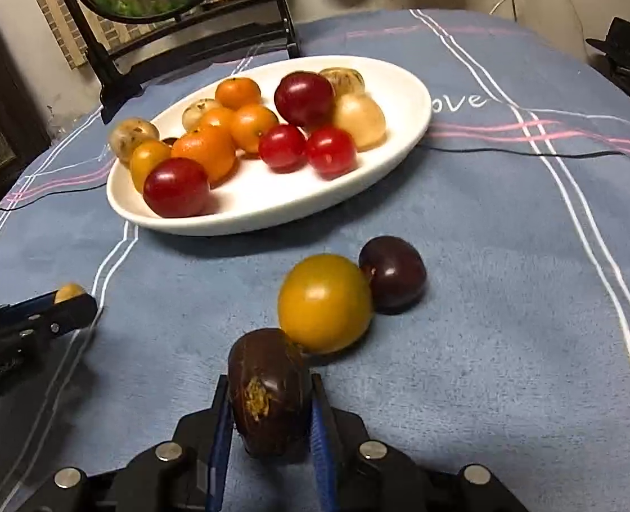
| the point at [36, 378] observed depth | 158 mm |
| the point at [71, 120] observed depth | 1250 mm |
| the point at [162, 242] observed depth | 215 mm |
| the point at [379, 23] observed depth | 483 mm |
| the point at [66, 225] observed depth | 271 mm |
